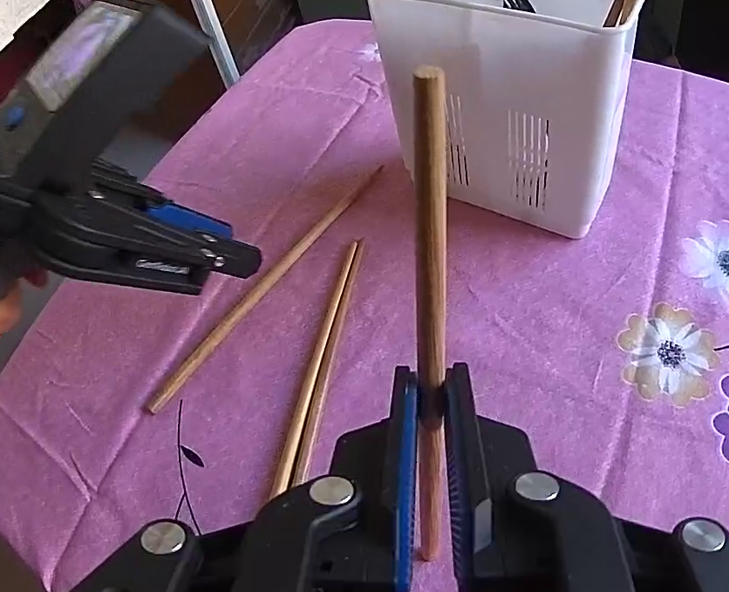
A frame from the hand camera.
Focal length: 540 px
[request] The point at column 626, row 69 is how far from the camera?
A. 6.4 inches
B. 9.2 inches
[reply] B. 9.2 inches
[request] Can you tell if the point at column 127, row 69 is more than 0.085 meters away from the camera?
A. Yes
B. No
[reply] A. Yes
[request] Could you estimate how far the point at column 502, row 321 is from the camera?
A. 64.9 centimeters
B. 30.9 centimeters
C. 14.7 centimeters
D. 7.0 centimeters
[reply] B. 30.9 centimeters
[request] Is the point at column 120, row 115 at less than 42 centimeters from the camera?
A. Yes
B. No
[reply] A. Yes
